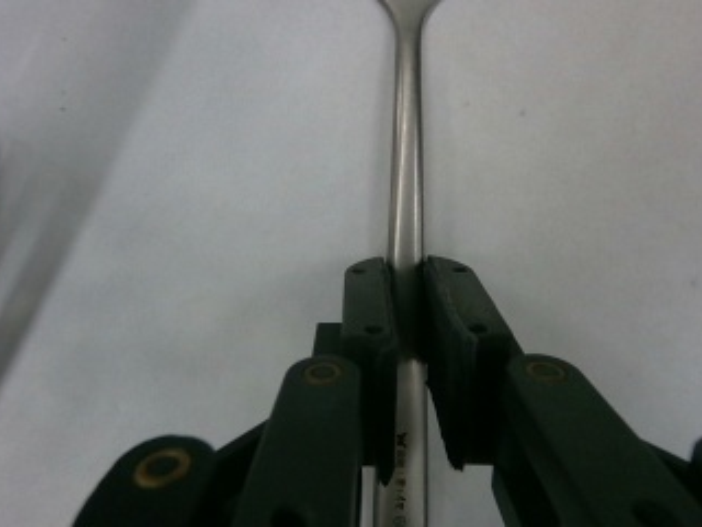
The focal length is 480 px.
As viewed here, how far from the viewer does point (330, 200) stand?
109mm

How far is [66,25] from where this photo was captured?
107 millimetres

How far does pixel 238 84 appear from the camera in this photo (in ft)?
0.352

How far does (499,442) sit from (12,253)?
0.365 ft

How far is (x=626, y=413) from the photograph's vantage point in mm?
110

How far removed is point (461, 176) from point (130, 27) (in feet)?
0.266

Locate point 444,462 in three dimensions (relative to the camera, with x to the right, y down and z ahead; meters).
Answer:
(0.020, 0.042, 0.100)

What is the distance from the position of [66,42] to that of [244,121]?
0.043 meters

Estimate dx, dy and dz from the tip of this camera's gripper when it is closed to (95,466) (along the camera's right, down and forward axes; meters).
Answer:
(-0.073, 0.040, 0.000)

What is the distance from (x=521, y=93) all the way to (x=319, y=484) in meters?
0.093

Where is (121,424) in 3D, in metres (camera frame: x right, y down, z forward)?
(-0.054, 0.038, 0.112)

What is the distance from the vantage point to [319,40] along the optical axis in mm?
106

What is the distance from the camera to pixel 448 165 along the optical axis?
10.7 centimetres

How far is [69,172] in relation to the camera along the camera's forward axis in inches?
4.30

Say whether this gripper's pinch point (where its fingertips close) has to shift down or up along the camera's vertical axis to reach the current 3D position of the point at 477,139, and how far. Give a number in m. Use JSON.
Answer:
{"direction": "up", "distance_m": 0.036}

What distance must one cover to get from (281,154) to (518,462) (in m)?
0.078

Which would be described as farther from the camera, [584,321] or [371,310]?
[584,321]

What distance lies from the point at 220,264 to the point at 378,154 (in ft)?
0.144

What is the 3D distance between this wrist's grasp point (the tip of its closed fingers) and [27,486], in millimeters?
100

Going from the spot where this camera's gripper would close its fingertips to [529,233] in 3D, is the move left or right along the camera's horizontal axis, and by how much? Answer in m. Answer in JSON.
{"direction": "right", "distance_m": 0.028}

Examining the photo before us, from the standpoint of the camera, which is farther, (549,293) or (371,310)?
(549,293)

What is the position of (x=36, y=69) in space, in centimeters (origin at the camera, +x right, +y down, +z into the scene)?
(-7.0, -4.3, 10.8)

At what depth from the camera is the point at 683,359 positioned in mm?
109

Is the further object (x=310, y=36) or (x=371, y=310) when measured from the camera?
(x=310, y=36)

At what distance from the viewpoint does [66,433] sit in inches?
4.44
